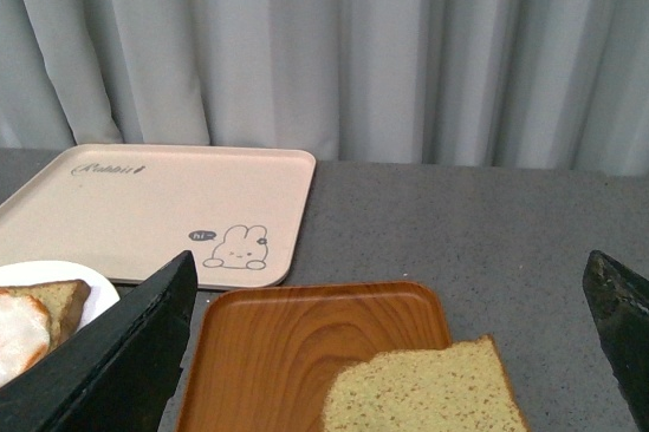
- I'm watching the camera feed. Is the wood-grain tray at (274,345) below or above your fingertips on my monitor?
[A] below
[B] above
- [A] below
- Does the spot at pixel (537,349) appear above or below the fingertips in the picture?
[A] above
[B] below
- [B] below
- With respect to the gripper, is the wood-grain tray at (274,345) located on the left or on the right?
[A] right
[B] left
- [B] left
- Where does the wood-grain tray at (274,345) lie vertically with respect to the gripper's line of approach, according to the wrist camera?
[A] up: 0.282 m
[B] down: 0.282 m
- [B] down: 0.282 m
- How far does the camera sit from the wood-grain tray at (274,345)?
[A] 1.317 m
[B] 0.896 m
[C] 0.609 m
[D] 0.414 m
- [D] 0.414 m
